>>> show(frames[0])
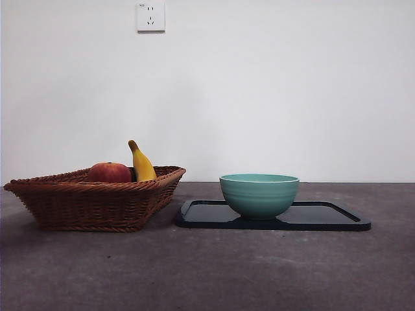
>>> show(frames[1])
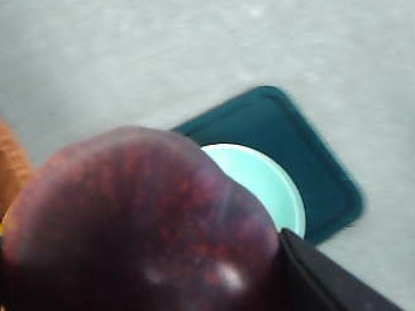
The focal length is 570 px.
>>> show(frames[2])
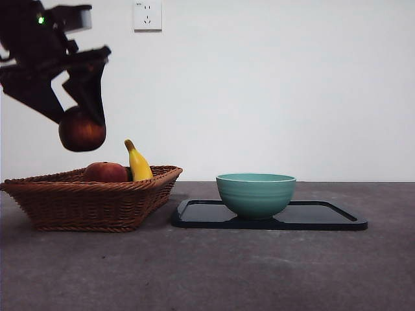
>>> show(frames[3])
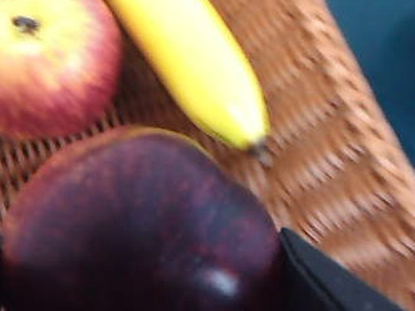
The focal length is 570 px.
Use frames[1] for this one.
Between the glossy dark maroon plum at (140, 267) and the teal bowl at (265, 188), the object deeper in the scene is the teal bowl.
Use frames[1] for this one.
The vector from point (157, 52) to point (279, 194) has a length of 0.20m.
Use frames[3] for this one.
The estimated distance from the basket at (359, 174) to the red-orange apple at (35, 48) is 0.13m.
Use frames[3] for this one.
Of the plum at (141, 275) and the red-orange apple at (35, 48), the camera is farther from the red-orange apple.
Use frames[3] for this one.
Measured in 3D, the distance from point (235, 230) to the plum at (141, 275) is 0.02m.
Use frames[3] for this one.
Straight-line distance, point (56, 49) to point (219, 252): 0.13m.
